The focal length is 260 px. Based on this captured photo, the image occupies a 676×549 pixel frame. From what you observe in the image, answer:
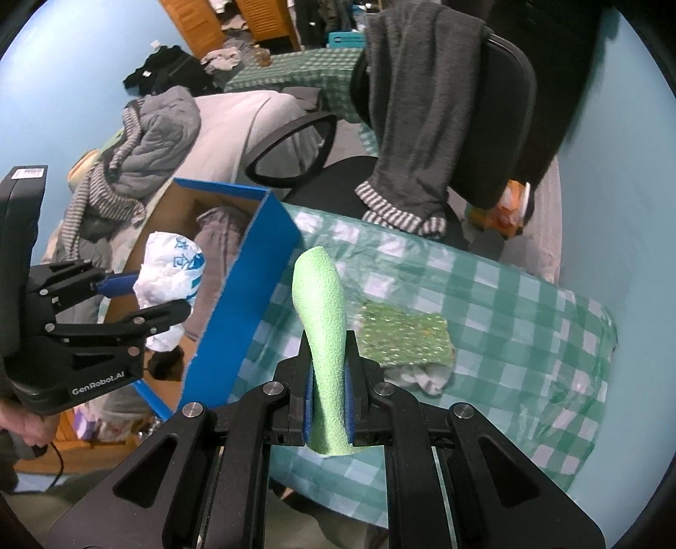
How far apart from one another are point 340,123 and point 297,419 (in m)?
1.73

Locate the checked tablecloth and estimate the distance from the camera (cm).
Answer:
(528, 338), 26.0 cm

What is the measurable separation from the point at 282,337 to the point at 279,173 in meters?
1.02

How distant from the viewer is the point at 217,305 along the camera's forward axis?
0.26 meters

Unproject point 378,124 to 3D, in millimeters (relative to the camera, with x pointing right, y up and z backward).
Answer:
(128, 369, -563)

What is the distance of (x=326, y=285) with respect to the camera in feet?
0.37

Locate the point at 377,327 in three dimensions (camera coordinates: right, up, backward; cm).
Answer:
(5.5, -5.9, -27.8)

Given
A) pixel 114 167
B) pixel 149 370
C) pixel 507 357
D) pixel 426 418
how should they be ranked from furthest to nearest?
pixel 114 167
pixel 149 370
pixel 507 357
pixel 426 418

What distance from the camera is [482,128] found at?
36.1 cm

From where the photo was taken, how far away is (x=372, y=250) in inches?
14.08

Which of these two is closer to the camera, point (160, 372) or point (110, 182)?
point (160, 372)

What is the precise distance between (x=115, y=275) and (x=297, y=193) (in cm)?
61.3

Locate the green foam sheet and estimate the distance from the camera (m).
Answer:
(323, 338), 0.102 m

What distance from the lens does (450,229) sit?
553 millimetres

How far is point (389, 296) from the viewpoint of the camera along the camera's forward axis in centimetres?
33.1

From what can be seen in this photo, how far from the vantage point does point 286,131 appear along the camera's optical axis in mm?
607

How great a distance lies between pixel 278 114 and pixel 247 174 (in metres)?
0.62

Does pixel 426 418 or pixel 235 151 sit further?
pixel 235 151

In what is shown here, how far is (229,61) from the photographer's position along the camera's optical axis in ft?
4.53
